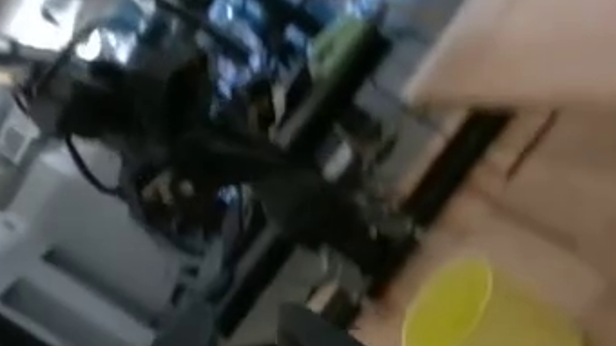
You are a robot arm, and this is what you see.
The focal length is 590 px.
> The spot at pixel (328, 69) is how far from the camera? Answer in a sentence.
The spot at pixel (328, 69) has a depth from the camera of 1172 millimeters.
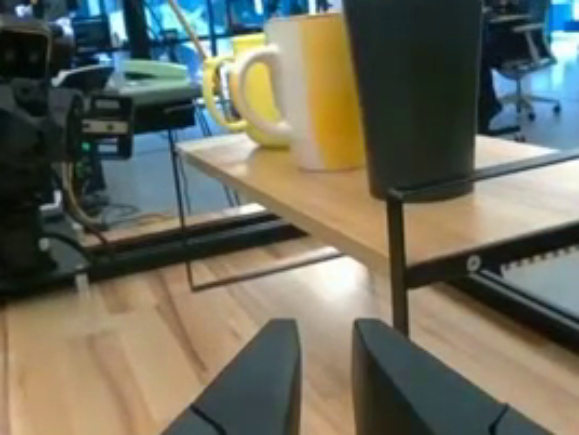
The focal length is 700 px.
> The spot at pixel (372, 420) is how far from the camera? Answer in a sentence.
The spot at pixel (372, 420) has a depth from the camera of 93 millimeters.
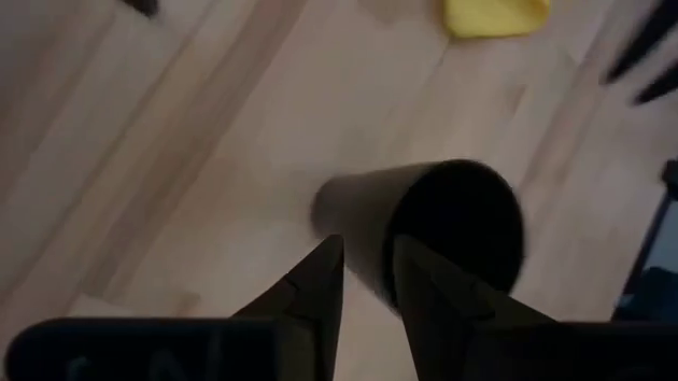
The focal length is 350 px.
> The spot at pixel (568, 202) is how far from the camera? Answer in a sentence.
The spot at pixel (568, 202) has a depth from the camera of 352 millimeters.
